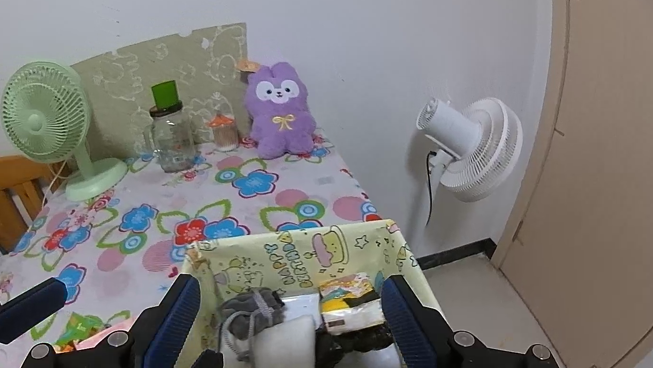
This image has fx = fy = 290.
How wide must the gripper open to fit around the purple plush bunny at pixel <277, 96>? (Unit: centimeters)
12.1
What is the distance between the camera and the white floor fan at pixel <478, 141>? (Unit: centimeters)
59.5
